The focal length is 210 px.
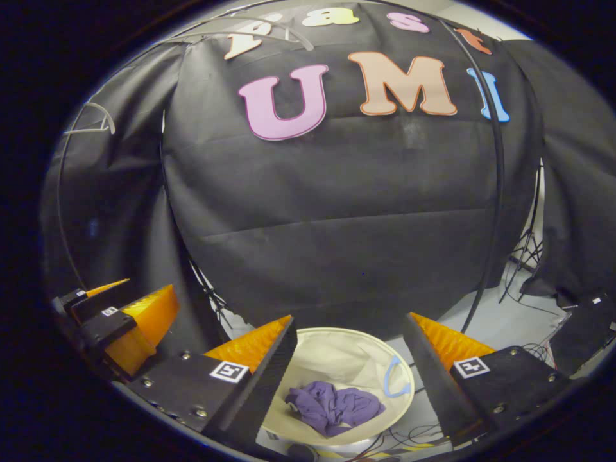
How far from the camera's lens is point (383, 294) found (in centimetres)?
72.6

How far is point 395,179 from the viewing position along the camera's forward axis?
0.564 meters

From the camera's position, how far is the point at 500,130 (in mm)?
213

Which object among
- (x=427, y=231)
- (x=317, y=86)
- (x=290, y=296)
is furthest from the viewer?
(x=290, y=296)

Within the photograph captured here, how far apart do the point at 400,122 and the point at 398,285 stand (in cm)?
66.6

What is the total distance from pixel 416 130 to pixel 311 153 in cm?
33.9

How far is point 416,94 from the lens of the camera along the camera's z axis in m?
0.448

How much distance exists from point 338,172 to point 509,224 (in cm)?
85.7

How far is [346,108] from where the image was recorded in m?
0.506

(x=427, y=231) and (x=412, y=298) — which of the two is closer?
(x=427, y=231)

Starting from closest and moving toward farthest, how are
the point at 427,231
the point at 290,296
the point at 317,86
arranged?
1. the point at 317,86
2. the point at 427,231
3. the point at 290,296

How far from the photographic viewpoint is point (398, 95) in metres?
0.461

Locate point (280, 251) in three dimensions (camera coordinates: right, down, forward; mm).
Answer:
(-91, 73, 653)

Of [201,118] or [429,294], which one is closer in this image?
[201,118]

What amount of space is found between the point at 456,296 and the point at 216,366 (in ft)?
3.768

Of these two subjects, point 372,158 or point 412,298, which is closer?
point 372,158

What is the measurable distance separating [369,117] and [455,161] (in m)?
0.331

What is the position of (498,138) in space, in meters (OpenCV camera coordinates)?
(0.352, -0.214, 0.223)

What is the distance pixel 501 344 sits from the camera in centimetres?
63.3

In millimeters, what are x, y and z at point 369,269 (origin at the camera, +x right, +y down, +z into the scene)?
(210, 151, 673)

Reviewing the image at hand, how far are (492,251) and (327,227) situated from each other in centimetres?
47.0

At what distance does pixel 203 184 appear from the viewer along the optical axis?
56.6 cm

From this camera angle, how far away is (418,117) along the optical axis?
48.3cm
